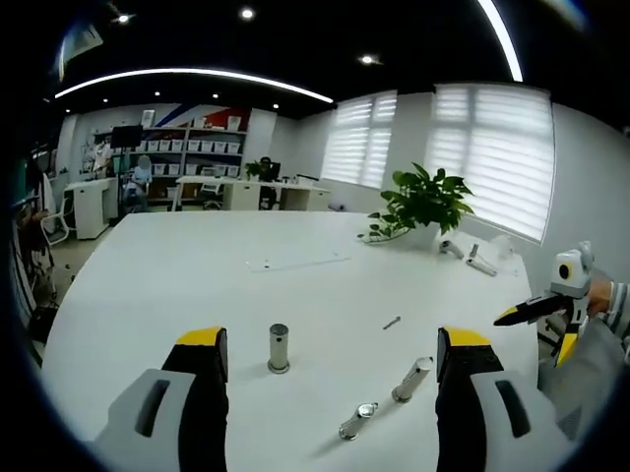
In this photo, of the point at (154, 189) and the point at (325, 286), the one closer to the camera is the point at (325, 286).
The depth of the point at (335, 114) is 4.0 metres.
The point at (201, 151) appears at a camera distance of 3.8 metres.
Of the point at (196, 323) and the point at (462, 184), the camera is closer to the point at (196, 323).
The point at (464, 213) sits 2.0 metres from the camera.
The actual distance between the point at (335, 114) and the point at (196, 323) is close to 4.7 metres.
